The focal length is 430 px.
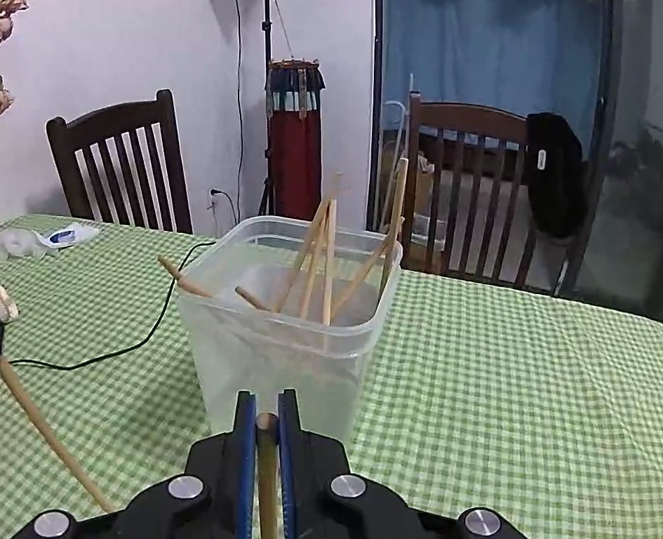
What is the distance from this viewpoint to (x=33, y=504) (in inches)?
10.79

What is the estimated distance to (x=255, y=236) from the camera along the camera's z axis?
38.8cm

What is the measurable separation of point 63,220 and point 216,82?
1052 millimetres

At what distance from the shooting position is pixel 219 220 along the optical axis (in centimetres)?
183.7

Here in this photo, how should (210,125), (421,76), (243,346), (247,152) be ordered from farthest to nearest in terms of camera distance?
(421,76) > (247,152) > (210,125) > (243,346)

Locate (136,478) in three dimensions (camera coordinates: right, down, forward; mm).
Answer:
(-169, 187, 324)

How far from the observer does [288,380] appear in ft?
0.983

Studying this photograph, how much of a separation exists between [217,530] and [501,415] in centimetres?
42.3

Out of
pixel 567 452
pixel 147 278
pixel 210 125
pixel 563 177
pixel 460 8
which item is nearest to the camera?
pixel 567 452

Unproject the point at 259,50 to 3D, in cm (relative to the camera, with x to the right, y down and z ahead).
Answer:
(-27.7, -93.2, 165.4)

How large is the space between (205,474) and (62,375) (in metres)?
0.454

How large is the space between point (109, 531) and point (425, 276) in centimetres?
63.6

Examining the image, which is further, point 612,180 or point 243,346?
point 612,180

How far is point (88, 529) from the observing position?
0.202 ft

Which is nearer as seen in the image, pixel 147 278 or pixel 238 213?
pixel 147 278

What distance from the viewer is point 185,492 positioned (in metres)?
0.072

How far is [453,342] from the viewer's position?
1.733ft

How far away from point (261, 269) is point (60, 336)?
31.4 cm

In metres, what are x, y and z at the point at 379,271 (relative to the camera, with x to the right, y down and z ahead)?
(0.042, 0.002, 0.380)

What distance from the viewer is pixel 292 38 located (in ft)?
5.441

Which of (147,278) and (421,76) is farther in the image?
(421,76)

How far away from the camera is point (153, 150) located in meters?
1.054

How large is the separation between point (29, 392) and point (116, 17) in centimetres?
113.2
